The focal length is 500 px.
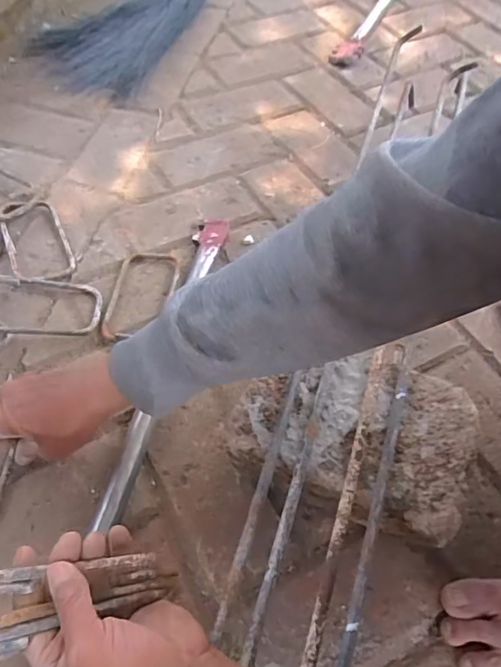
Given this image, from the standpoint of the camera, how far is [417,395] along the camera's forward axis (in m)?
0.486

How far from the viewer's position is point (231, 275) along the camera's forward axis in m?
0.362

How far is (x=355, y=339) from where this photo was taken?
0.355 metres

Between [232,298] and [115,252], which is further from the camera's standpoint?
[115,252]

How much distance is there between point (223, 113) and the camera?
33.30 inches

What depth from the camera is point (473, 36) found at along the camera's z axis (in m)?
1.084

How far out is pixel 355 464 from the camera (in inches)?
16.68

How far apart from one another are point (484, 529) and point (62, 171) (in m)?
0.712

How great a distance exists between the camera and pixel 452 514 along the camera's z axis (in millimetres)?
423

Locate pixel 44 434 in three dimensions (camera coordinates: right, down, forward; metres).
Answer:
(-0.184, 0.090, 0.424)

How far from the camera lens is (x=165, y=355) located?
38.7 centimetres

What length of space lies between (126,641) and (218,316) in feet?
0.718

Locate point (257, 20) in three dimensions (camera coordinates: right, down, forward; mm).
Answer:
(10, -635, 1044)

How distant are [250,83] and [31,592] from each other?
0.876 metres

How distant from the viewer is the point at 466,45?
3.462 feet

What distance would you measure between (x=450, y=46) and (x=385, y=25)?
138mm

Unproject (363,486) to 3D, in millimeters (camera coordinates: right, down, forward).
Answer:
(94, 131, 424)

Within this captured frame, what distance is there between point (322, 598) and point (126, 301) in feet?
1.313

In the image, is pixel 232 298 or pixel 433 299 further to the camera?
pixel 232 298

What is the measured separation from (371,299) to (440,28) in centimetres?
104.0

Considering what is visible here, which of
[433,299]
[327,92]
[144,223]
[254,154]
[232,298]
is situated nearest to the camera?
[433,299]

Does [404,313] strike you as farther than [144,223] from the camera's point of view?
No

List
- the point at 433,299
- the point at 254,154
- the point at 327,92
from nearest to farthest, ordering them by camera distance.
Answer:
the point at 433,299 → the point at 254,154 → the point at 327,92
